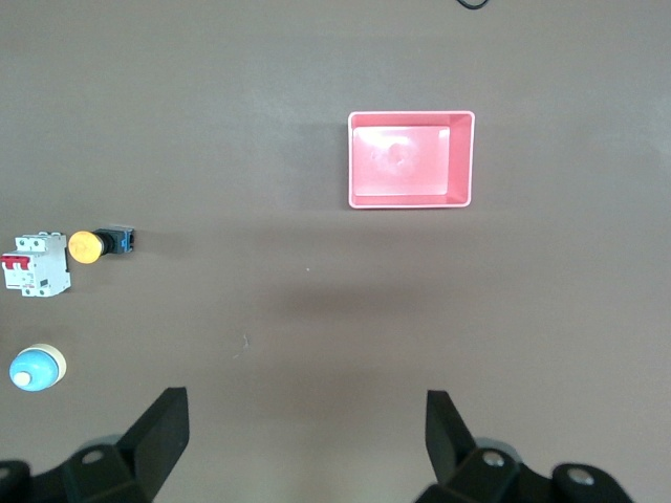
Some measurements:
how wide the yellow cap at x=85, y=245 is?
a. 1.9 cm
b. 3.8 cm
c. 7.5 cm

b.

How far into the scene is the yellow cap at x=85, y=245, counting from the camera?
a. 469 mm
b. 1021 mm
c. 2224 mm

a.

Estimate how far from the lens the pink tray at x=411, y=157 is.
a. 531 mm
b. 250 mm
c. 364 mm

a.

